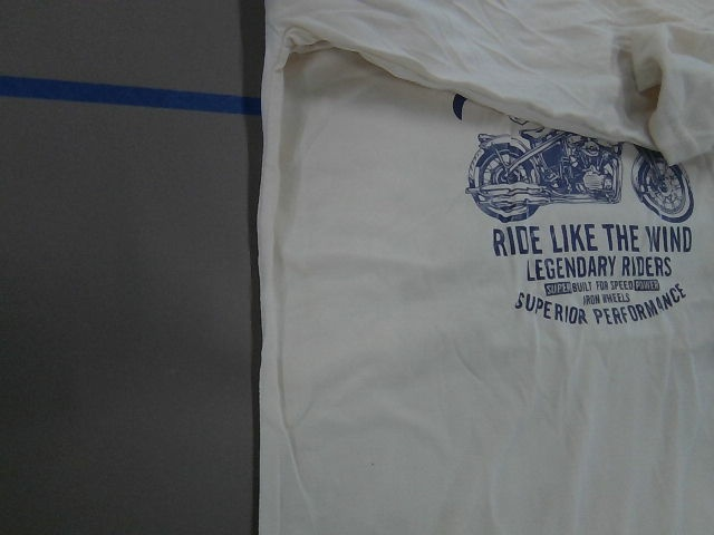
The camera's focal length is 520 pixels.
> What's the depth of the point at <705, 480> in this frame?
About 31.6 cm.
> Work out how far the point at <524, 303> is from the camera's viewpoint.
Close to 30.0 cm.
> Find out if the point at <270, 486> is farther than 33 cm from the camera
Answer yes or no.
No
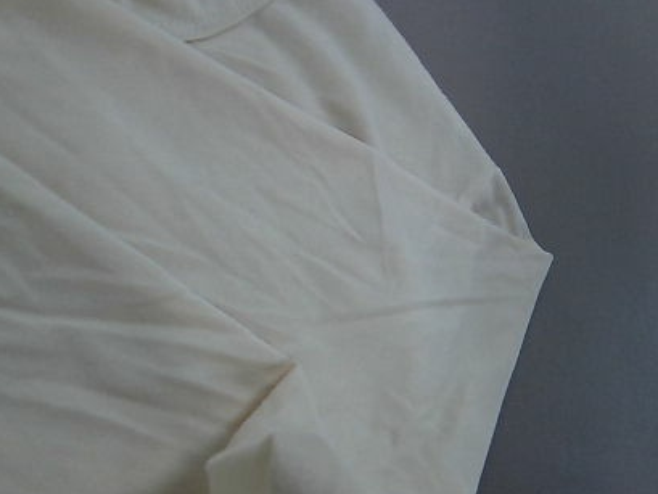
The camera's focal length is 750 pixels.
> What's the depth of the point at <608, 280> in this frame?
About 36.9 cm.
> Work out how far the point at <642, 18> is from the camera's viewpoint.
Close to 44.0 cm.
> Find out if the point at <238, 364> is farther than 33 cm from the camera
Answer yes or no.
No
